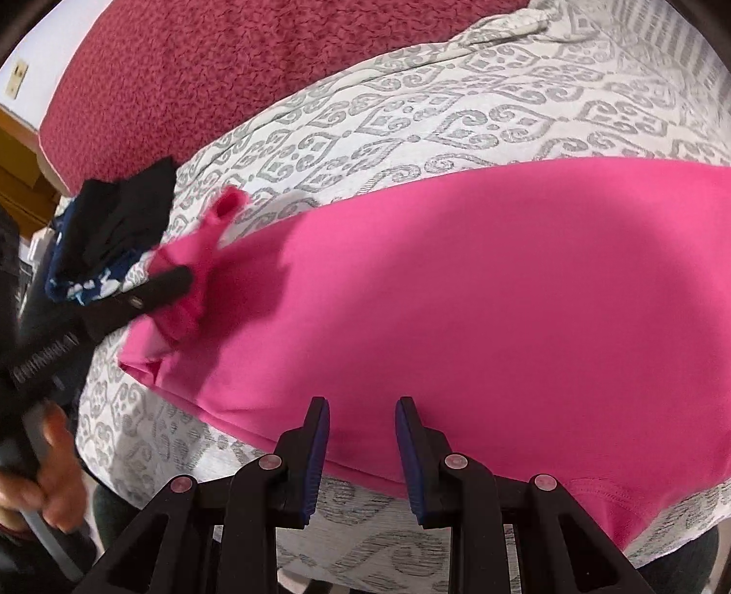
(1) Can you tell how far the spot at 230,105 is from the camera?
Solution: 39.0 cm
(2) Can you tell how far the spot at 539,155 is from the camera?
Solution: 17.1 cm
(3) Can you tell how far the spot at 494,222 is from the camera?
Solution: 15.1 cm
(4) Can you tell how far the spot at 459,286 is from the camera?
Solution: 14.1 cm
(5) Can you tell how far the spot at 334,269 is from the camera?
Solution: 18.0 cm
